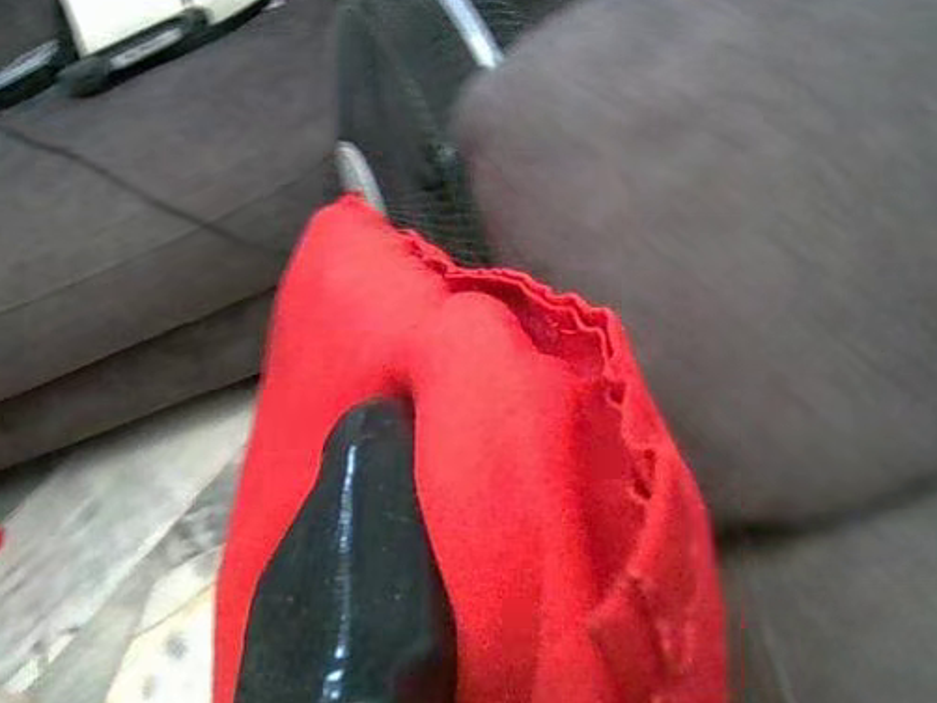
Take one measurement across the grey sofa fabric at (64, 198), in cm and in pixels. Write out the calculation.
True span ≈ 33.9 cm
Opposite edges: (25, 105), (127, 347)
Apparent span = √((127 - 25)² + (347 - 105)²) = 263 px
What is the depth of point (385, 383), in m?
0.102
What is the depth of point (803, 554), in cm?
28.3
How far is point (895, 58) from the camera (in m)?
0.274
